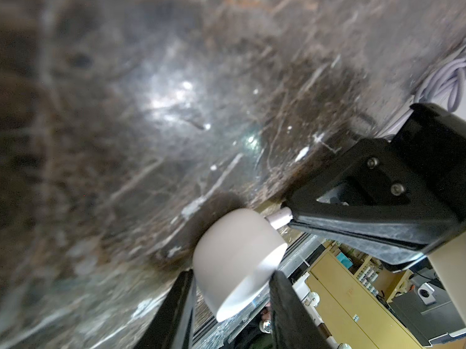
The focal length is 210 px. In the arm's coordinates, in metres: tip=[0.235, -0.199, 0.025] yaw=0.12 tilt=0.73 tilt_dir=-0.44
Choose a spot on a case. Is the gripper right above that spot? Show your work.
Case: at (234, 257)
Going straight down, the gripper lands at: (230, 280)
Gap right in the picture ≈ 0.002 m
Gap up in the picture ≈ 0.025 m
Picture right, in the arm's axes = (cos(yaw), sin(yaw)) = (cos(0.12), sin(0.12)) = (0.993, 0.120)
Picture up, in the arm's axes = (-sin(yaw), cos(yaw)) = (-0.120, 0.993)
Move = gap right × picture right + gap up × picture up = 0.002 × (0.993, 0.120) + 0.025 × (-0.120, 0.993) = (-0.001, 0.025) m
New position = tip + move = (0.235, -0.199) + (-0.001, 0.025) = (0.234, -0.174) m
Length of the move = √((-0.001)² + 0.025²) = 0.025 m
Lined up (within 0.02 m)? 0.025 ≥ 0.02, so no
